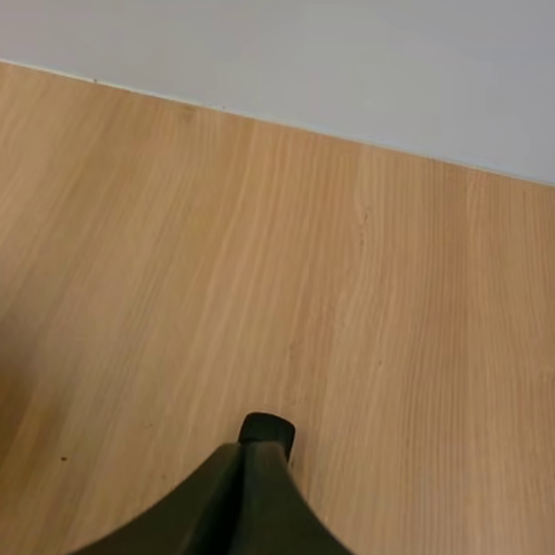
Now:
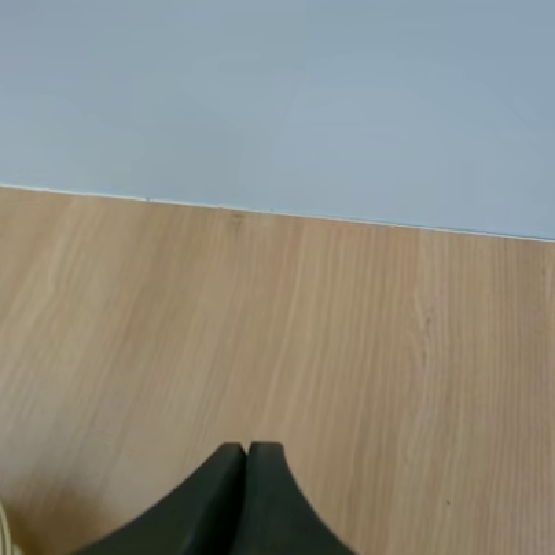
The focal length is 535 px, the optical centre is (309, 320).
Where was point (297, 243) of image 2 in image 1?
[247, 139]
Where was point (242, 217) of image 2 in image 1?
[194, 111]
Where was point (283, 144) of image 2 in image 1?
[249, 32]
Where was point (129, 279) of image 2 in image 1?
[74, 149]
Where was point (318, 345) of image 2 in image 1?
[264, 226]
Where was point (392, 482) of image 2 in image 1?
[330, 343]
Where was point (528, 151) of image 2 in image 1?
[466, 69]
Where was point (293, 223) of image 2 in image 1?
[243, 122]
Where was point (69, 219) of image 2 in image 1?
[7, 86]
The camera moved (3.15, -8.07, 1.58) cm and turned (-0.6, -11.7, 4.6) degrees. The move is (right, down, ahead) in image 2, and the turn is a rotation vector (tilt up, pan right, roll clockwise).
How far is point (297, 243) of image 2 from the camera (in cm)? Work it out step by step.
In image 1: (247, 139)
Lens distortion: small
Without the rotation = (247, 139) rotated by (0.6, 11.7, -4.6) degrees = (342, 135)
Disparity in y = 135 - 243 = -108 px
Pixels from centre = 135 - 320 = -185 px
Depth = (focal length · move down - pixels from centre · move ahead) / disparity = (535 · (-8.07) - (-185) · 1.58) / (-108) = (-4317.45 - (-292.3)) / (-108) = -4025.15 / (-108) = 37.3 cm
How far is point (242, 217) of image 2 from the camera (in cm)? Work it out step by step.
In image 1: (194, 111)
Lens distortion: small
Without the rotation = (194, 111) rotated by (0.6, 11.7, -4.6) degrees = (288, 115)
Disparity in y = 115 - 217 = -102 px
Pixels from centre = 115 - 320 = -205 px
Depth = (focal length · move down - pixels from centre · move ahead) / disparity = (535 · (-8.07) - (-205) · 1.58) / (-102) = (-4317.45 - (-323.9)) / (-102) = -3993.55 / (-102) = 39.2 cm
